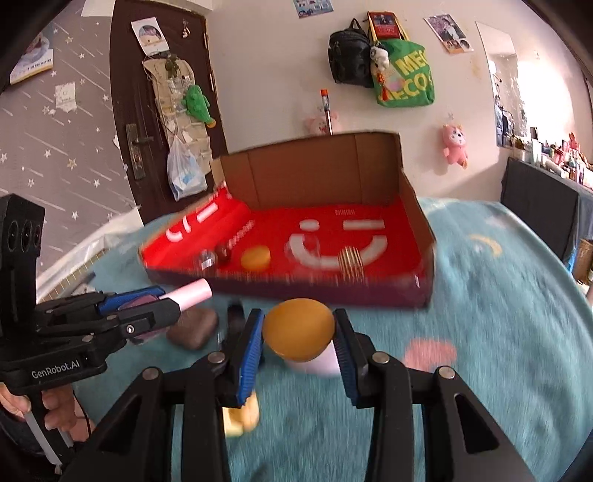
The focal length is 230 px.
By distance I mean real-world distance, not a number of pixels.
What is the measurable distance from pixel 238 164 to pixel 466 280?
1.447 ft

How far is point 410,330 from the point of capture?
0.548 ft

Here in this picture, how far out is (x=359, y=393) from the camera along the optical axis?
0.212 feet

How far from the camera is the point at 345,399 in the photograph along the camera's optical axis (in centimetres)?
13.1

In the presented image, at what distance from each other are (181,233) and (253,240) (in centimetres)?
13.0

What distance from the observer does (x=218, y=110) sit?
3.987 feet

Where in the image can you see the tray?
[334,293]

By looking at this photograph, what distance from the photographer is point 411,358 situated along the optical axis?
0.475ft

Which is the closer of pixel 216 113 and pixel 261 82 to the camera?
pixel 261 82

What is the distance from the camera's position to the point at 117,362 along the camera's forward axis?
0.172 meters

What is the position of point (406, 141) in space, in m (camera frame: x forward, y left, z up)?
(1.045, -0.612, 0.646)

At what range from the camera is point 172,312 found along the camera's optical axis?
5.11 inches

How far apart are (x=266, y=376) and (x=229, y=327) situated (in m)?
0.058

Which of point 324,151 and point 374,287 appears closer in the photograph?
point 374,287

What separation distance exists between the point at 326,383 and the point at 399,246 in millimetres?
194

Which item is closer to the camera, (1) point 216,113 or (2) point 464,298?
(2) point 464,298

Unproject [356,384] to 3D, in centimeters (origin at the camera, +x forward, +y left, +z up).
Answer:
(6.9, -2.1, -4.4)

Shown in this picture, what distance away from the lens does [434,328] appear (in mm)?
161
